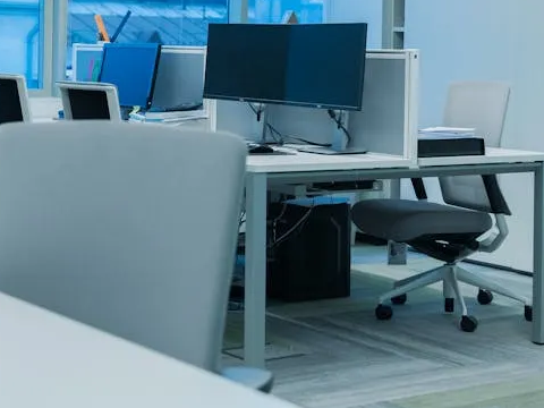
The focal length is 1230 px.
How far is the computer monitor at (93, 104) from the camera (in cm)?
532.4
